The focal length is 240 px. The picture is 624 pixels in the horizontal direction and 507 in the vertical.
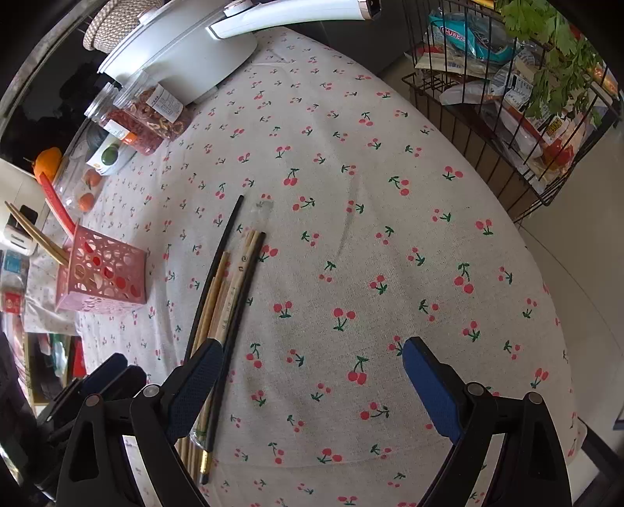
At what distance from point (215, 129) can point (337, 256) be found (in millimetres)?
227

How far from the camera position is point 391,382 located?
129mm

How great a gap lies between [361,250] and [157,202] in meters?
0.254

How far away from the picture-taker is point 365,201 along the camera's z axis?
161 mm

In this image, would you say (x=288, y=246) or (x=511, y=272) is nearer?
(x=511, y=272)

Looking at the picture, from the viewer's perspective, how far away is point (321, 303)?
0.157 meters

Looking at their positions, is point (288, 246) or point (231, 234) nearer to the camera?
point (288, 246)

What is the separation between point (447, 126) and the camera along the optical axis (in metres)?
0.290

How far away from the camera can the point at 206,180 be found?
22.1cm

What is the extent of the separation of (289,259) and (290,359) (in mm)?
70

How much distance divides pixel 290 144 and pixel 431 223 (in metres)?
0.140

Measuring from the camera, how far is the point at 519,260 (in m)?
0.117

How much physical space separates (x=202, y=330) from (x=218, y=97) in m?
0.315

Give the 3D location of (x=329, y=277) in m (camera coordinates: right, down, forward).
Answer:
(0.010, 0.002, 0.159)

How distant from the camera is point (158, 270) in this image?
0.217 m

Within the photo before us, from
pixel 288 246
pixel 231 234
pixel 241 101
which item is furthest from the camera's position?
pixel 241 101

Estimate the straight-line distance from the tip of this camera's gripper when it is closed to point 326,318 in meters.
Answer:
0.027

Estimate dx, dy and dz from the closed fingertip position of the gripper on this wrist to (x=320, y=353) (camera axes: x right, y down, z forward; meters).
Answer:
(0.003, 0.014, 0.021)

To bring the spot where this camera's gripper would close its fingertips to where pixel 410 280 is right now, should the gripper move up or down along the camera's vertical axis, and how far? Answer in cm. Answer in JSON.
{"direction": "up", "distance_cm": 3.3}

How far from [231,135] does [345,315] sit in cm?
22.3

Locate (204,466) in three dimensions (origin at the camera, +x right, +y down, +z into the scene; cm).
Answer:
(-10.2, 17.7, 15.1)

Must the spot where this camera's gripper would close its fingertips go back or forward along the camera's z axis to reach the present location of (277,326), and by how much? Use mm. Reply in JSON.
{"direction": "forward", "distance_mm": 34}

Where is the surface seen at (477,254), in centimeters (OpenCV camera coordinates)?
(10.3, -1.3, 12.7)

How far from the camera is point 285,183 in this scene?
18.7 cm

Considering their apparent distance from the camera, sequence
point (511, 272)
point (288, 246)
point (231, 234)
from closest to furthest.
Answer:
point (511, 272)
point (288, 246)
point (231, 234)

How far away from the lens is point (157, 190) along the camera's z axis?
24.9 cm

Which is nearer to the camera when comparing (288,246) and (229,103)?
(288,246)
